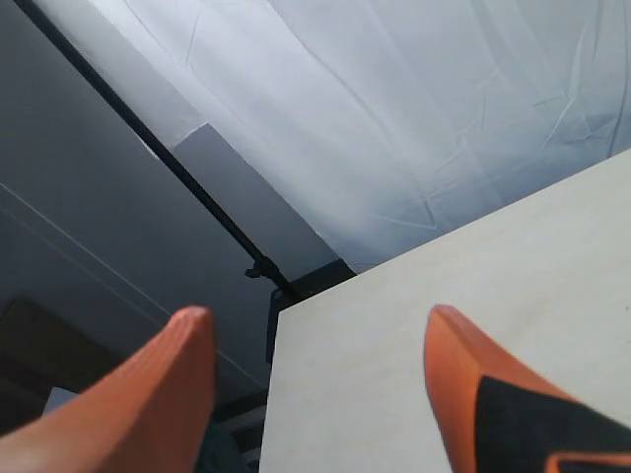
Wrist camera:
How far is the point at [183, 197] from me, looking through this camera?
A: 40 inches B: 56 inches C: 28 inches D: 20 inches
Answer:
A
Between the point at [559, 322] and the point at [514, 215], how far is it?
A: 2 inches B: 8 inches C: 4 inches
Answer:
B
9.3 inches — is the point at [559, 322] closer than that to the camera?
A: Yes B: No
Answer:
B
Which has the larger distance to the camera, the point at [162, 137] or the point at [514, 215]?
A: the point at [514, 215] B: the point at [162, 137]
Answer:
B
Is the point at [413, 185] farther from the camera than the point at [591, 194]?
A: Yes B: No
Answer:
A
